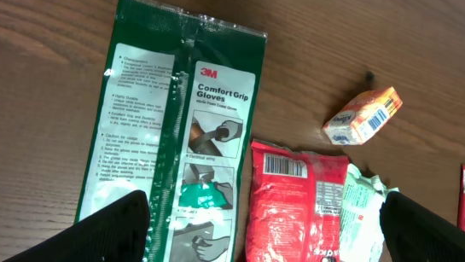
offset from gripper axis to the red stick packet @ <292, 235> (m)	right 0.028 / down 0.148
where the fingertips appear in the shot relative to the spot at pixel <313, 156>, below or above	below
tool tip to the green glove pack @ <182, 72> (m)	0.187
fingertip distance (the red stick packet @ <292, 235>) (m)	0.187
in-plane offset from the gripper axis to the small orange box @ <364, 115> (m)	right 0.102 / down 0.056
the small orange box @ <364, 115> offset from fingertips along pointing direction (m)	0.176
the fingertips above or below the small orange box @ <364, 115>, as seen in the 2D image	below
